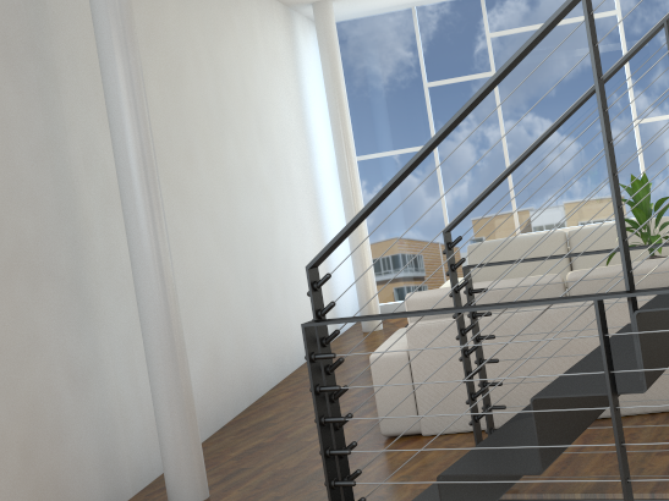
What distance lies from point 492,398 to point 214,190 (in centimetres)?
199

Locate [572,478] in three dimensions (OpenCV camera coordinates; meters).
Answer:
(0.75, 0.72, 3.44)

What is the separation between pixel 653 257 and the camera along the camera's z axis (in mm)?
5418

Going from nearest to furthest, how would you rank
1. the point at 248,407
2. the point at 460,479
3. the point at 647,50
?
the point at 460,479 → the point at 248,407 → the point at 647,50

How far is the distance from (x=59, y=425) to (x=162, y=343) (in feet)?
1.48

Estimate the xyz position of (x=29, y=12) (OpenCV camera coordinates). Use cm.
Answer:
(-107, -84, 377)

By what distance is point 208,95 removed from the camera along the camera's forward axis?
18.5 feet

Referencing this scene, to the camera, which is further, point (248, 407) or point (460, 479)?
point (248, 407)

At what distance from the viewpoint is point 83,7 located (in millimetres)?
4231

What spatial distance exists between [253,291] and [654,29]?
336 centimetres

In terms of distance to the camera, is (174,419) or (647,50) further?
(647,50)

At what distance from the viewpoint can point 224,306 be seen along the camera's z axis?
542 centimetres

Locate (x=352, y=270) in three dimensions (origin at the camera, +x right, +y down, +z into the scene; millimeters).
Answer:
(146, 160, 8685)

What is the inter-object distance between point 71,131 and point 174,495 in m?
1.37

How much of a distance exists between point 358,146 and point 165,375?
5.23 m

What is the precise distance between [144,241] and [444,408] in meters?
1.37

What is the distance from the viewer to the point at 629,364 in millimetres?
2531

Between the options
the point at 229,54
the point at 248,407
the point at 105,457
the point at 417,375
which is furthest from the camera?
the point at 229,54

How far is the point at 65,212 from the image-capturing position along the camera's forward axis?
3835 mm

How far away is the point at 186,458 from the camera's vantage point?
383cm

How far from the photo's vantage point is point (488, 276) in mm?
6856

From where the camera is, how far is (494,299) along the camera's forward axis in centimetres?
428

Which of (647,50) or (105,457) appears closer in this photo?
(105,457)
